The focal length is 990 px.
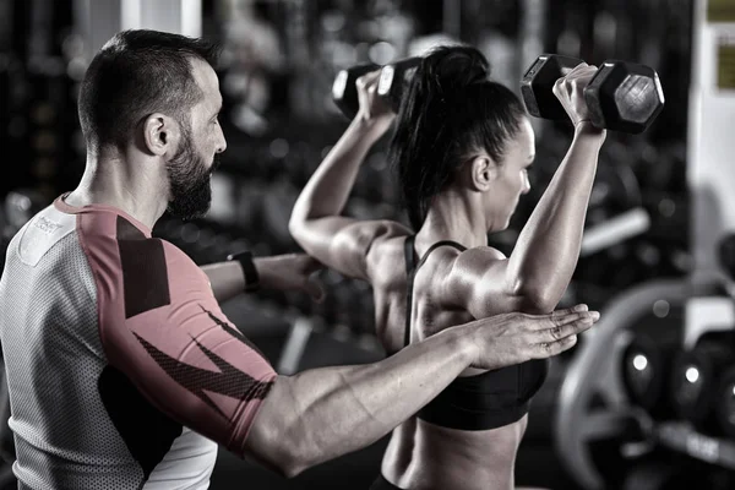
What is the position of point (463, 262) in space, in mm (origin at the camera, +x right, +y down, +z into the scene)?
(135, 25, 1380)

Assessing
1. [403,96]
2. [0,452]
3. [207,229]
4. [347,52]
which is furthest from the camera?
[347,52]

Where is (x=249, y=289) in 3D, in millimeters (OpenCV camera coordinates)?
(-214, 81, 1789)

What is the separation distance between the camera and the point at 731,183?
3693mm

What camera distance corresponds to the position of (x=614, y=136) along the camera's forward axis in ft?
17.8

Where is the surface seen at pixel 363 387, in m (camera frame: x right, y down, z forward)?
(-0.01, 0.17, 1.16)

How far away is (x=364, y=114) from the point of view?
1.77 meters

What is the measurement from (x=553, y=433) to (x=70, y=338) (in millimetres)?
2928

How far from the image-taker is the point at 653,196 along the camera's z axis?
176 inches

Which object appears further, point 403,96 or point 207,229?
point 207,229

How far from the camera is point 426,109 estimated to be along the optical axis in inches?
59.8

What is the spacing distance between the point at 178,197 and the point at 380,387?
15.7 inches

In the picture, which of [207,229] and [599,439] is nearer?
[599,439]

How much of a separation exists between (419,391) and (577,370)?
6.89ft

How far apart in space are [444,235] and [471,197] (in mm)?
72

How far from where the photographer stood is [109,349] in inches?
46.3

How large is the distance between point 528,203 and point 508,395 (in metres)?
2.78

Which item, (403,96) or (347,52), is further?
(347,52)

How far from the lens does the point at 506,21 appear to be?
6.22 meters

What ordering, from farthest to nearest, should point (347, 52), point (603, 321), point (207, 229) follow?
point (347, 52) → point (207, 229) → point (603, 321)

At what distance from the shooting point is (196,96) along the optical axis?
129cm

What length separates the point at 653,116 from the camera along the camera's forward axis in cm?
122

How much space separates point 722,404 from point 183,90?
2264 mm
